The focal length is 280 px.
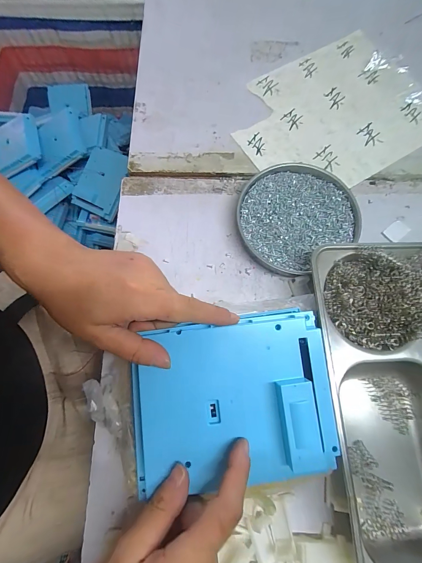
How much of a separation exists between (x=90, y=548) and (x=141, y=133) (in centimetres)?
44.6

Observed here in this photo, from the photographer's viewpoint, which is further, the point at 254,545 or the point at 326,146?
the point at 326,146

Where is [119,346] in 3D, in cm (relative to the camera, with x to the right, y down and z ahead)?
(-6.8, 4.8, 20.5)

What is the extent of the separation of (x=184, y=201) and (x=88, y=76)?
1.021 m

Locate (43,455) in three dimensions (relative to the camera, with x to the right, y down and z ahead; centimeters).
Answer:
(-19.4, 20.2, 32.2)

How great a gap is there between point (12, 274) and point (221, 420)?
0.638ft

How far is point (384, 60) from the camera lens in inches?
15.66

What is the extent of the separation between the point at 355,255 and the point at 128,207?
0.869 ft

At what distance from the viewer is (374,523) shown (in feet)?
0.804

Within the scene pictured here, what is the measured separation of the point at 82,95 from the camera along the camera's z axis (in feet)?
2.954

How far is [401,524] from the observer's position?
9.65 inches

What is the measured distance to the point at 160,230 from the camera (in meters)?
0.333

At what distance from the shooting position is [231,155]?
1.165 ft

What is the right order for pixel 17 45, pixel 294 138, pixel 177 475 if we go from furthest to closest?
pixel 17 45 > pixel 294 138 > pixel 177 475

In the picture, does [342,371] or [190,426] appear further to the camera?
[342,371]

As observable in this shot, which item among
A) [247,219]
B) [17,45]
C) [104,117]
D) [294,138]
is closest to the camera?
[247,219]

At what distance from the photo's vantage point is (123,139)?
82.8cm

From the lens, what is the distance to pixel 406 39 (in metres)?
0.426

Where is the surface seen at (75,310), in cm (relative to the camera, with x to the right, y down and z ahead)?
(-9.6, 2.1, 19.8)

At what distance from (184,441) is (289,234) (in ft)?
0.781

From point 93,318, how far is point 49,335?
209 millimetres

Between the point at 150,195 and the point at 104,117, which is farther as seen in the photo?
the point at 104,117

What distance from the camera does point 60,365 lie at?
1.079 ft
